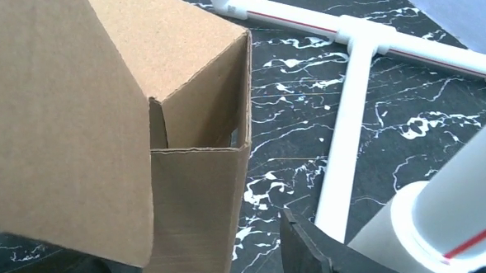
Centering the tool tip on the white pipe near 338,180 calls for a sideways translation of 102 mm right.
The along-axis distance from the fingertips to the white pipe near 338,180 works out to 109 mm.
